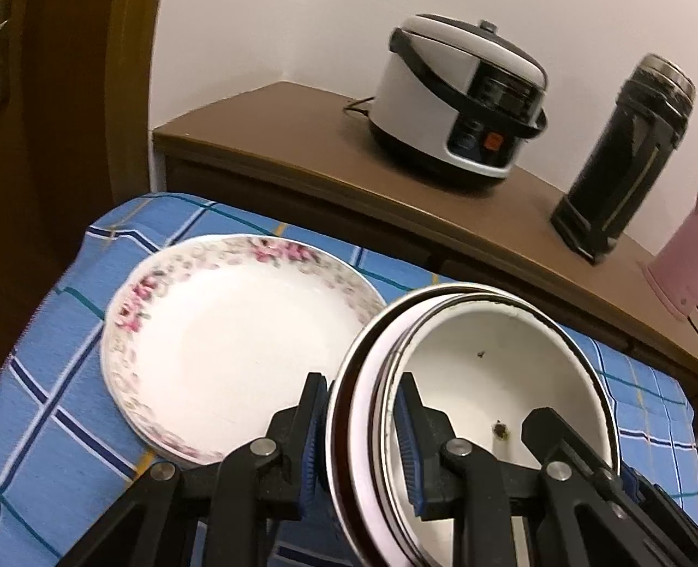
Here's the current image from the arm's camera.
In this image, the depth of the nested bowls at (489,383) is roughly 13.8 centimeters.
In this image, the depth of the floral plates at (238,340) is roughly 21.6 centimeters.
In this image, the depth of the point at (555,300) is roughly 35.5 centimeters.
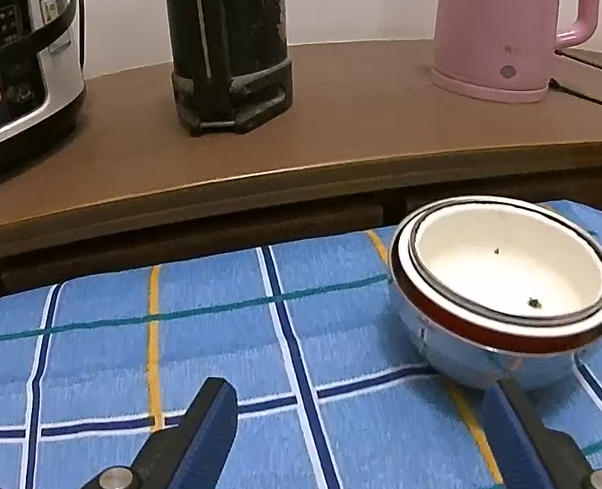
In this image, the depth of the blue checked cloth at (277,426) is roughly 22.2 centimeters.
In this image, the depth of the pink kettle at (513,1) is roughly 39.1 centimeters.
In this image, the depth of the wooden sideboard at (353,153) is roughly 35.2 centimeters.
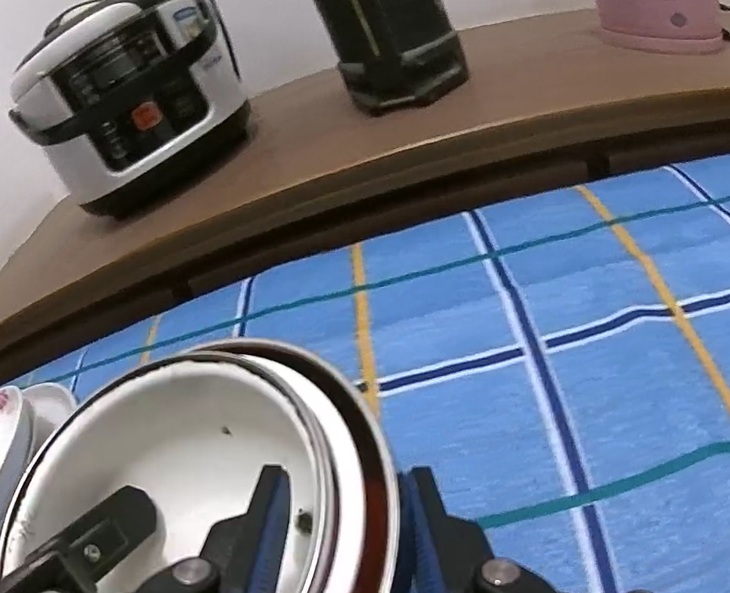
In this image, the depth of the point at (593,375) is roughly 19.2 centimeters.
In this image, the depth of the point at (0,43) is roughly 53.3 centimeters.
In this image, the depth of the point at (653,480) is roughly 14.7 centimeters.
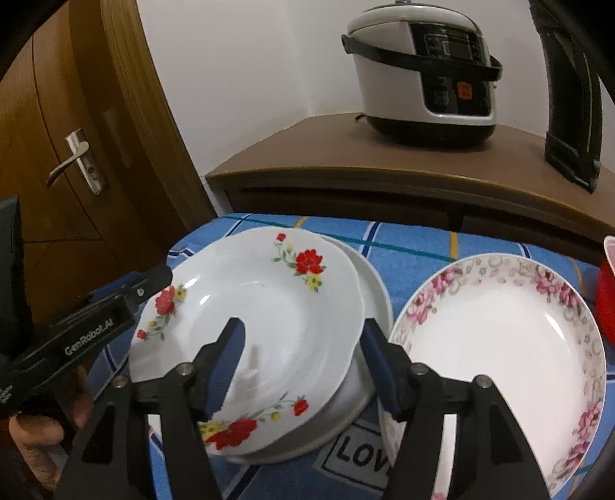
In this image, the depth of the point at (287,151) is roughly 33.4 centimeters.
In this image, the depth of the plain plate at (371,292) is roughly 16.3 centimeters.
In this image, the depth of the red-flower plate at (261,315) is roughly 16.9 centimeters.
